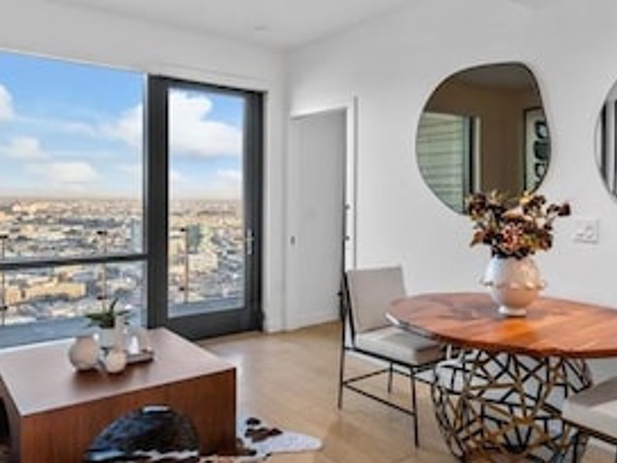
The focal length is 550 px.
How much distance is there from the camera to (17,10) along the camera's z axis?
3.56 m

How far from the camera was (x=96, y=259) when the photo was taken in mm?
4147

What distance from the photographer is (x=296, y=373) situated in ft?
12.9

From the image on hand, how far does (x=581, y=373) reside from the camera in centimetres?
271

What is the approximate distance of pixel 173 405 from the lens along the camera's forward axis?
2586 millimetres

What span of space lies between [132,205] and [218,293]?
112cm

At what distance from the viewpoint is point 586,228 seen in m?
2.93

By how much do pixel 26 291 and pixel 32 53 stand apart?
5.45 ft

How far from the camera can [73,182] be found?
4030 mm

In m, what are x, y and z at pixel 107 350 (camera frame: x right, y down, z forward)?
(-0.98, 0.57, 2.73)

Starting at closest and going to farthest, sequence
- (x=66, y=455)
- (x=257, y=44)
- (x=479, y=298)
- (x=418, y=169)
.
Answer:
1. (x=66, y=455)
2. (x=479, y=298)
3. (x=418, y=169)
4. (x=257, y=44)

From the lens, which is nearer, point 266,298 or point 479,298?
point 479,298

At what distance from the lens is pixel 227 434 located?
2749 millimetres

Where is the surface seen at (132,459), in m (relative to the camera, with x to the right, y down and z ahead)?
(-0.82, 1.05, 2.66)

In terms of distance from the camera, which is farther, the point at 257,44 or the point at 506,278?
the point at 257,44

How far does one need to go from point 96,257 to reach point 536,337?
317 centimetres

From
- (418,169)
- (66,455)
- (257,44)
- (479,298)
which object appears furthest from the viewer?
(257,44)

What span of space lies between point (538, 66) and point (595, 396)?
6.00 ft

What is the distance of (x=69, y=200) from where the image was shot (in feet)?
13.2

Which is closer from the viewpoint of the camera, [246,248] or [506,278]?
[506,278]

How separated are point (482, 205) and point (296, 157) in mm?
2615

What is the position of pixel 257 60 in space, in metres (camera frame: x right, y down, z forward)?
(-0.45, -1.52, 4.73)

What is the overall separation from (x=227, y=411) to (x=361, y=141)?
2336 millimetres
